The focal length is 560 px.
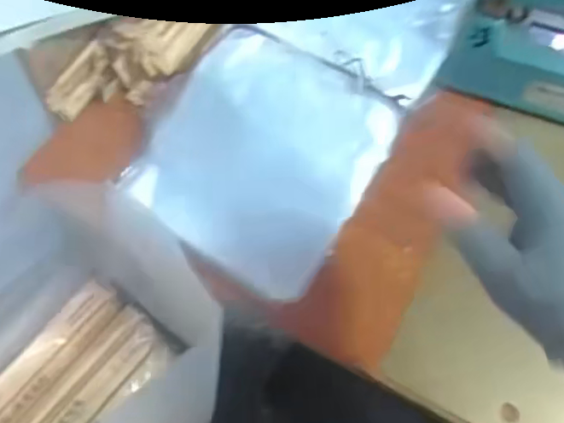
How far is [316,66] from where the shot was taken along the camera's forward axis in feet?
1.761

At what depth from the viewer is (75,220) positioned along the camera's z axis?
462 millimetres

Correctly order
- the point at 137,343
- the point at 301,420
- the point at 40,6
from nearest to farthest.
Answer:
1. the point at 40,6
2. the point at 137,343
3. the point at 301,420

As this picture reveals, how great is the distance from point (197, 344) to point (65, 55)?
0.301m

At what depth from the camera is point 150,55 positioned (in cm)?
55.8

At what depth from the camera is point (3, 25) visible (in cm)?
45.6

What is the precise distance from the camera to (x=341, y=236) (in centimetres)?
50.5

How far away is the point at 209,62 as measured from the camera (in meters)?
0.531

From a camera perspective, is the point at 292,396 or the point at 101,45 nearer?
the point at 101,45

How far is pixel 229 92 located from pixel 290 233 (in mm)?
143

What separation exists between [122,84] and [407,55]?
0.287 meters

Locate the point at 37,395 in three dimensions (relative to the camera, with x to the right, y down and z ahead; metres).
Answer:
(-0.222, 0.167, 0.500)

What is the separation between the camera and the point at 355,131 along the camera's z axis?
514 millimetres

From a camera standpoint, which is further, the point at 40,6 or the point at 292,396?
the point at 292,396

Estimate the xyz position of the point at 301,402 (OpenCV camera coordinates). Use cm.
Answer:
(2.2, 21.1, 62.0)

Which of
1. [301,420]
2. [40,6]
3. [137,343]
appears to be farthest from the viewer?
[301,420]

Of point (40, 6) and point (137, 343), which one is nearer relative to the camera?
point (40, 6)

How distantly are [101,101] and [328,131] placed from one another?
0.778 feet

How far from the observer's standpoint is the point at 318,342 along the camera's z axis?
0.475 metres

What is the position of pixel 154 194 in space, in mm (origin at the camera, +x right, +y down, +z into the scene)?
(-118, -15, 514)

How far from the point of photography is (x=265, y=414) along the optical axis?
620 millimetres

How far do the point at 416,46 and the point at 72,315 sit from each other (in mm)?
418

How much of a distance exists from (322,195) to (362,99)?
0.102 meters
